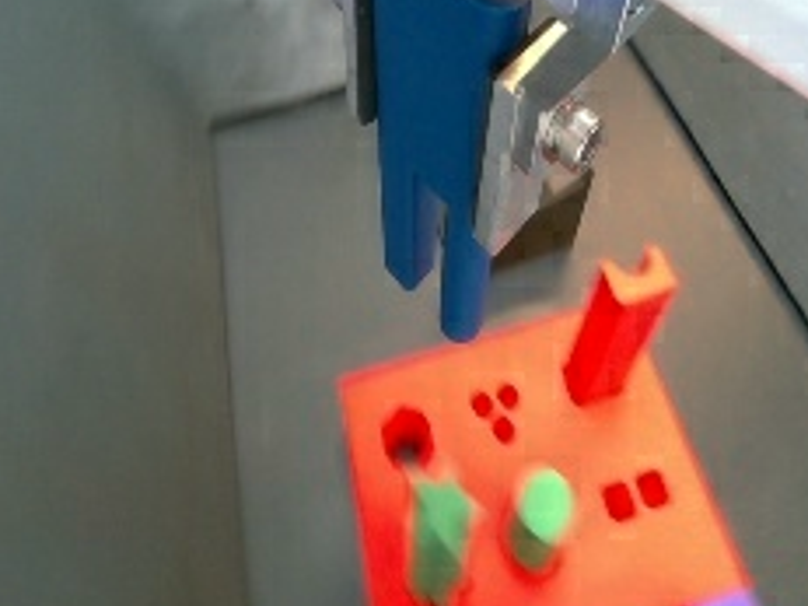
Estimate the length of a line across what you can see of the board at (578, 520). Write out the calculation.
Physical size ≈ 23.4 cm
Edge pixels: (363, 586), (705, 483)
Apparent size = sqrt((705 - 363)^2 + (586 - 483)^2) = 357 px
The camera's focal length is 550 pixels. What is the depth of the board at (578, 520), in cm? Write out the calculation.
Distance from the camera = focal length * physical size / apparent size = 550 * 23.4 / 357 = 36.1 cm
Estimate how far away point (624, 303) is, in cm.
31.5
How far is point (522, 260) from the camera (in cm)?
51.2
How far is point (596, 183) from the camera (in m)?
0.558
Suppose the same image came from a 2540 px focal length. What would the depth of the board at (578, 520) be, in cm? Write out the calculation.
Distance from the camera = focal length * physical size / apparent size = 2540 * 23.4 / 357 = 166.5 cm
